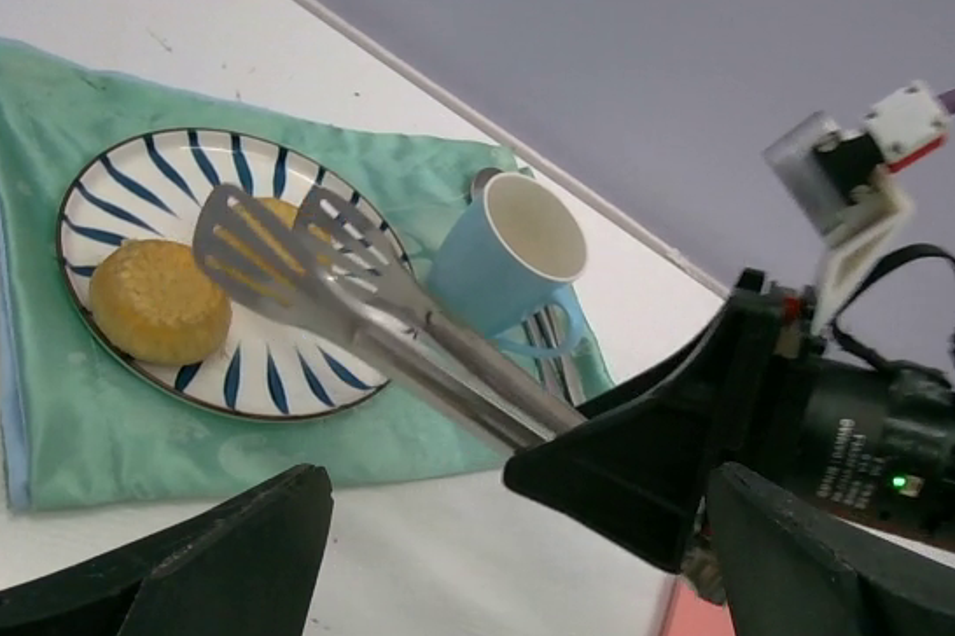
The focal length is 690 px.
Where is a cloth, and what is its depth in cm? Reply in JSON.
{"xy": [95, 437], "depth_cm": 31.2}
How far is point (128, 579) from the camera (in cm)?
8.3
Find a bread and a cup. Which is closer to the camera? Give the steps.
Bread: pixel (158, 308), depth ≈ 32.1 cm
Cup: pixel (511, 259), depth ≈ 40.7 cm
Depths: 32.1 < 40.7
Closer to the camera: bread
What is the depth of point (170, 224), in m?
0.388
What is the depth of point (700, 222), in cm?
71.5
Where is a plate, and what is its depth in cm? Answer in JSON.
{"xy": [273, 373], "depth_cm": 38.4}
